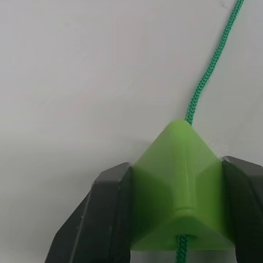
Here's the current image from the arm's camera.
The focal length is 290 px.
Check which of pixel (x=150, y=112) and pixel (x=198, y=173) is farther from the camera. Tell me briefly. Pixel (x=150, y=112).
At what distance from the camera does pixel (x=182, y=132) appear? Tell me briefly. Roughly 3.3 in.
Find the distance between pixel (x=158, y=176) and the small light green plastic block located at (x=180, y=199). Tell me briefly. Straight line: 0.5 in.
